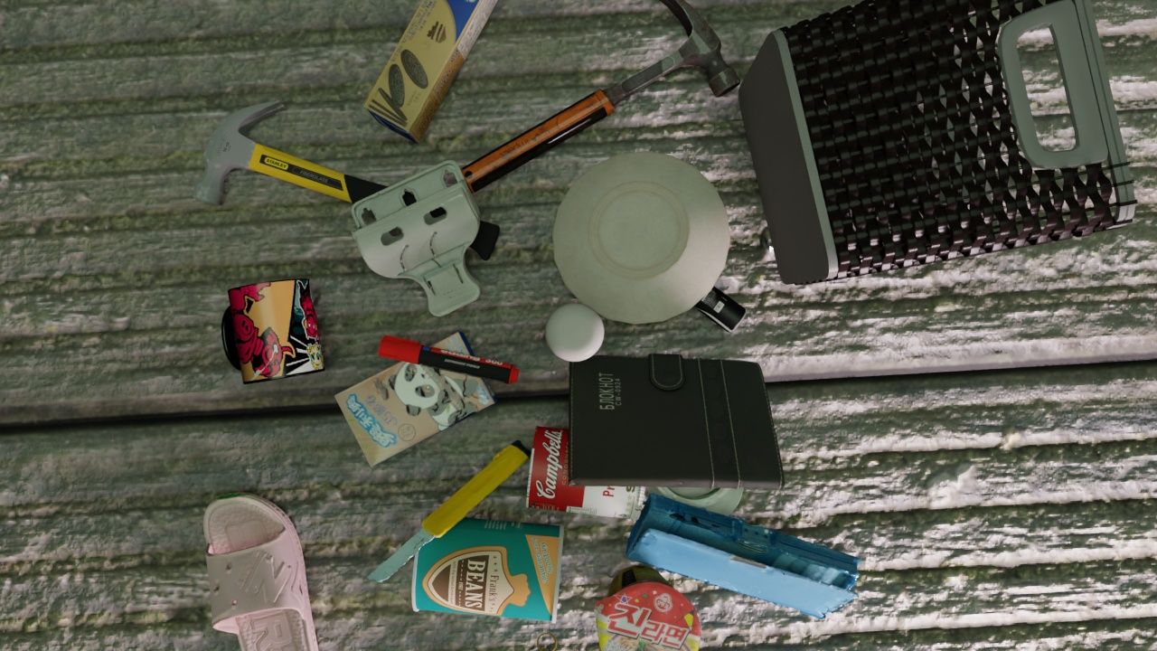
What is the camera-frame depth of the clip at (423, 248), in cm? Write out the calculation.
Edges: (397, 183), (455, 310)
Real size across the view ≈ 14.3 cm
Size in pixels = √((455 − 397)² + (310 − 183)²) = 140 px
Focal length ≈ 830 px
Depth = focal length × real size / size in pixels = 830 × 14.3 / 140 = 84.8 cm
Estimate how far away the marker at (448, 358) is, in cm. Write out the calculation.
Edges: (379, 344), (517, 377)
Real size across the view ≈ 14.8 cm
Size in pixels = √((517 − 379)² + (377 − 344)²) = 142 px
Depth = focal length × real size / size in pixels = 830 × 14.8 / 142 = 86.5 cm
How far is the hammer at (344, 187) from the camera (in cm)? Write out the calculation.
Edges: (204, 168), (499, 228)
Real size across the view ≈ 32.4 cm
Size in pixels = √((499 − 204)² + (228 − 168)²) = 301 px
Depth = focal length × real size / size in pixels = 830 × 32.4 / 301 = 89.3 cm
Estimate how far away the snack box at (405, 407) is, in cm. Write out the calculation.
Edges: (344, 416), (471, 351)
Real size across the view ≈ 15.4 cm
Size in pixels = √((471 − 344)² + (416 − 351)²) = 143 px
Depth = focal length × real size / size in pixels = 830 × 15.4 / 143 = 89.4 cm
